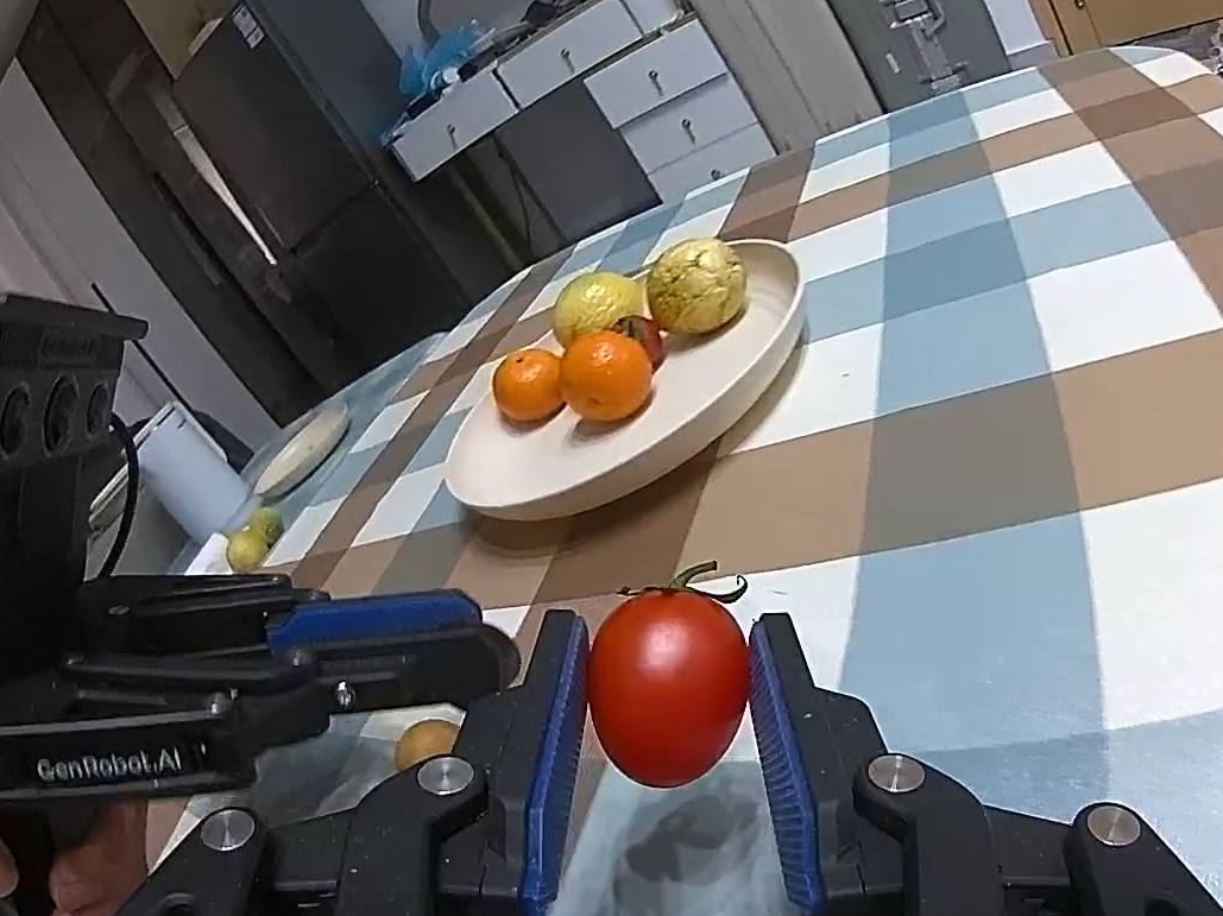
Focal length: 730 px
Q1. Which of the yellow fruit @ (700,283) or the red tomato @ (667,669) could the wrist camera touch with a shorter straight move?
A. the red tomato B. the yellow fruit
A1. A. the red tomato

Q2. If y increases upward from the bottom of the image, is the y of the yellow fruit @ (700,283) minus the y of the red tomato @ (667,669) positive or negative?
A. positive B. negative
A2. A. positive

